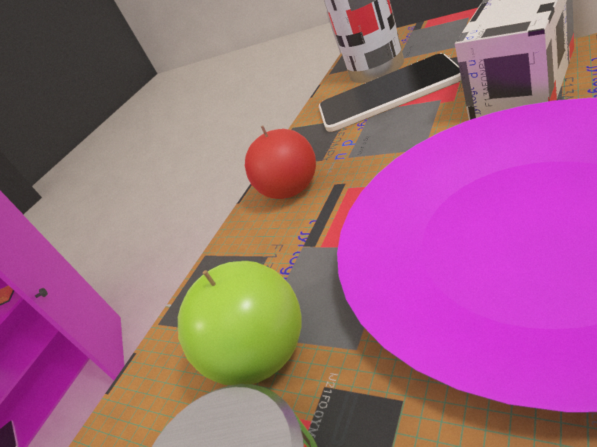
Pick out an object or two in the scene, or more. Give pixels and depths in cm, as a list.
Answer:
- phone (389, 92): 48.1 cm

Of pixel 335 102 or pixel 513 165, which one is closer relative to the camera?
pixel 513 165

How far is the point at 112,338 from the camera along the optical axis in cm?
167.2

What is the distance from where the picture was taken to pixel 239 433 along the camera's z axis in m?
0.214

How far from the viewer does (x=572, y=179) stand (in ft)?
0.979

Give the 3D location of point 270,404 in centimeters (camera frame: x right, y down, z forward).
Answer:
(-1.3, 8.6, 21.9)

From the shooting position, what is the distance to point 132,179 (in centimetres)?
291.9

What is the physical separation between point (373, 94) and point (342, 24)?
88 millimetres

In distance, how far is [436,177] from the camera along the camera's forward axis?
1.122 ft

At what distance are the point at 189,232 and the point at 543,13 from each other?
1.963 metres

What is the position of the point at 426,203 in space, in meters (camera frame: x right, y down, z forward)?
(0.091, -0.015, 0.330)

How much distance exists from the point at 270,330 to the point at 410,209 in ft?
0.467

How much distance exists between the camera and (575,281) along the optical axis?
0.797ft

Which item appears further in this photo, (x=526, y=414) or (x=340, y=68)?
(x=340, y=68)

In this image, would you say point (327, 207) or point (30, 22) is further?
point (30, 22)

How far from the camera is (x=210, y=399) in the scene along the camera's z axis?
23.5cm

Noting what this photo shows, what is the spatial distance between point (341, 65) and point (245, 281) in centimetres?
44.2

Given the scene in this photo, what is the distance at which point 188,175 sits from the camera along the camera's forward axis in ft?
8.681
